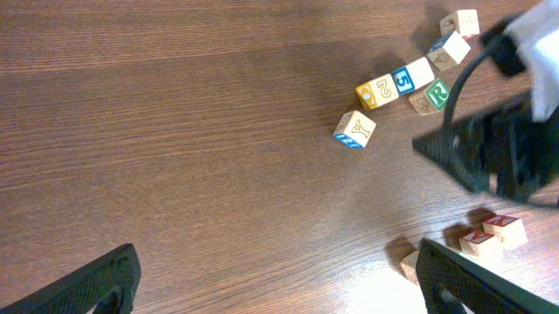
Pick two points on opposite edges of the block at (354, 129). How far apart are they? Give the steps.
Physical span: about 3.7 cm
Endpoints: (346, 144), (363, 114)
Span in the image = sqrt((363 - 346)^2 + (144 - 114)^2) = 34 px
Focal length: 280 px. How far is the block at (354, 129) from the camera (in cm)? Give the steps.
Depth = focal length * physical span / span in the image = 280 * 3.7 / 34 = 30.5 cm
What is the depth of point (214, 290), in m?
0.303
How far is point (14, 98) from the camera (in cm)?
26.8
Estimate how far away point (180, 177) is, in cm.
29.9
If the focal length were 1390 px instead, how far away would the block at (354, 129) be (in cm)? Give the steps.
Depth = focal length * physical span / span in the image = 1390 * 3.7 / 34 = 151.3 cm
